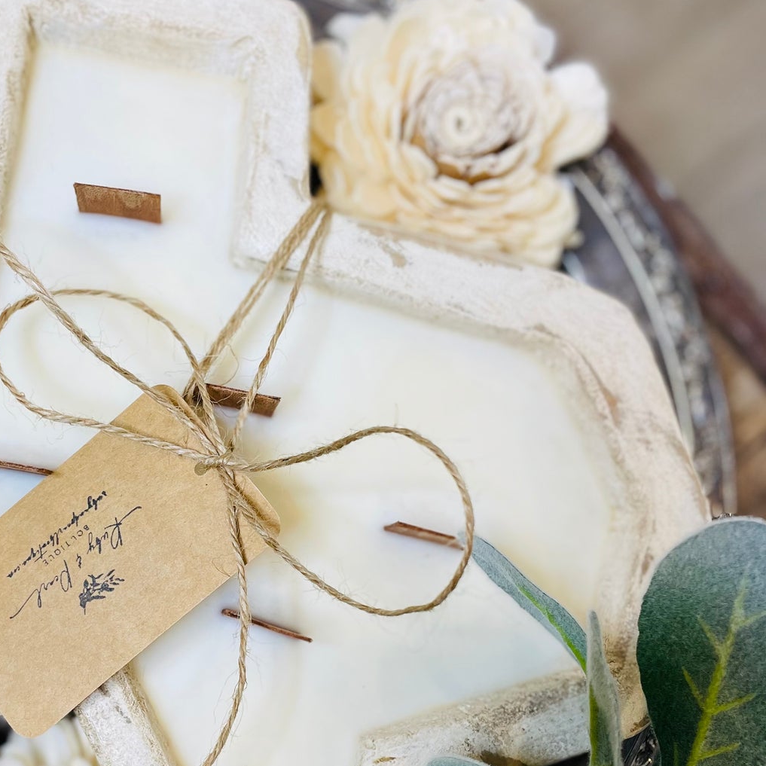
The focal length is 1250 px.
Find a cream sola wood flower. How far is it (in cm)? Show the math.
Position in the image: (456, 122)
Opposite edges: (315, 52), (570, 185)
Apparent size = √((570 − 315)² + (185 − 52)²) = 288 px
True size ≈ 9.1 cm
Distance from the camera = focal length × true size / apparent size = 1250 × 9.1 / 288 = 39.5 cm
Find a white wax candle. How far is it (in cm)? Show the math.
Position in the image: (317, 504)
Opposite edges: (1, 273), (527, 679)
Apparent size = √((527 − 1)² + (679 − 273)²) = 664 px
True size ≈ 17.7 cm
Distance from the camera = focal length × true size / apparent size = 1250 × 17.7 / 664 = 33.3 cm
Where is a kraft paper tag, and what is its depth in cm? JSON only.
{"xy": [88, 569], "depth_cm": 31.3}
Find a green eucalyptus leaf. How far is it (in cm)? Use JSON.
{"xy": [604, 745], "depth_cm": 27.5}
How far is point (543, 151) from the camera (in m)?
0.410
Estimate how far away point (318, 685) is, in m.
0.326
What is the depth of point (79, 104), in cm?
34.0
